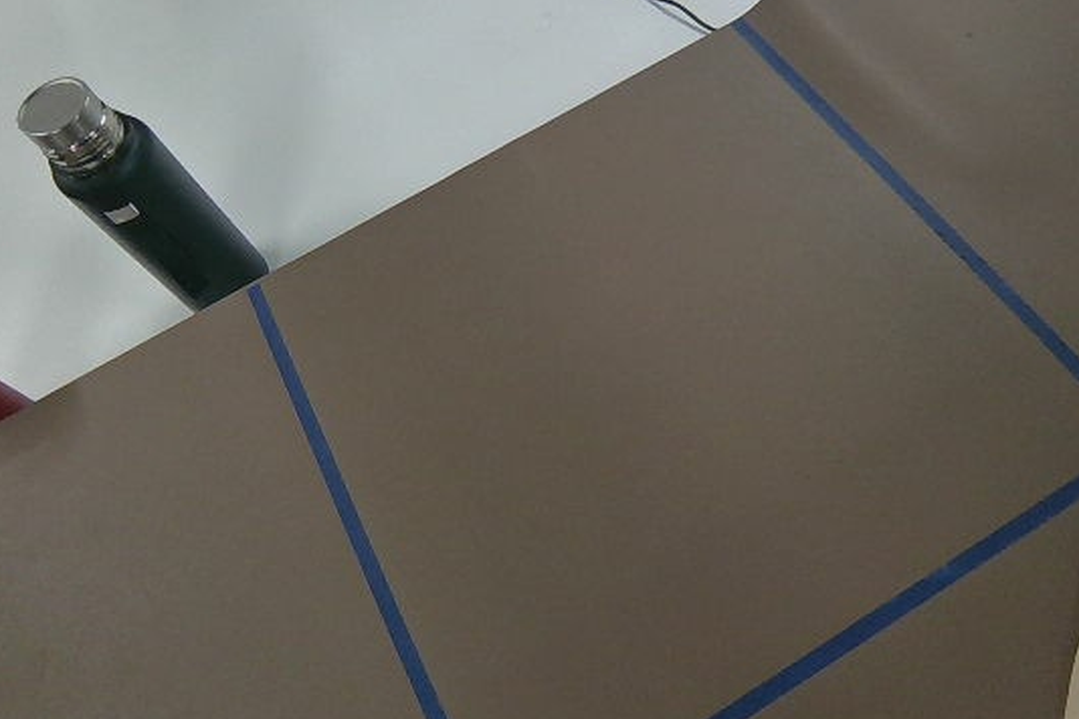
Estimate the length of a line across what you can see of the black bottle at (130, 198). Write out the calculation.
Physical size: about 6.9 cm
Edges: (99, 226), (176, 158)
Size in pixels = sqrt((176 - 99)^2 + (226 - 158)^2) = 103 px
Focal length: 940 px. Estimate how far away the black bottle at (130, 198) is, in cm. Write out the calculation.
Depth = focal length * physical size / size in pixels = 940 * 6.9 / 103 = 63.0 cm
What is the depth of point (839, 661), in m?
0.480
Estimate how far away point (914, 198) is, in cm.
60.5
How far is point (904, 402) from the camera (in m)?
0.540
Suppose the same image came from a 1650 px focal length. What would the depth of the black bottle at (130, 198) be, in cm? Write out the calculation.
Depth = focal length * physical size / size in pixels = 1650 * 6.9 / 103 = 110.5 cm
